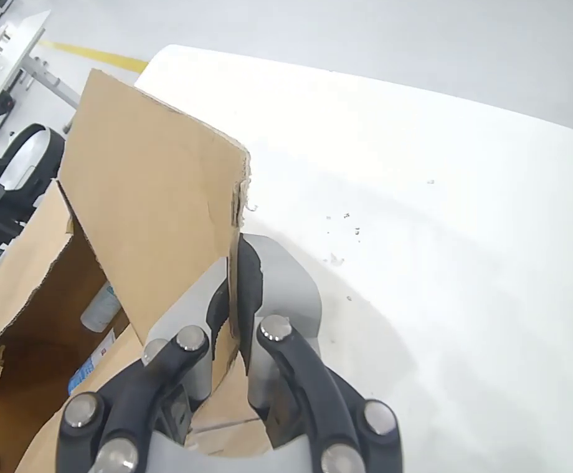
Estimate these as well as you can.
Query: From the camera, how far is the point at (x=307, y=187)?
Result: It's about 34.0 centimetres away.
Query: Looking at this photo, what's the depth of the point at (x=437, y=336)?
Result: That's 23.9 centimetres.
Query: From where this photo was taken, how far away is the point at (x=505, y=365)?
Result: About 21.6 centimetres from the camera.
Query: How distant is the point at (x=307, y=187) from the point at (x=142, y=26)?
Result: approx 287.3 centimetres
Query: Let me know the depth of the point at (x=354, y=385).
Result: Roughly 24.7 centimetres from the viewpoint.
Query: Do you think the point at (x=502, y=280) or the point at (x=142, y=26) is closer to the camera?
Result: It looks like the point at (x=502, y=280) is nearer.
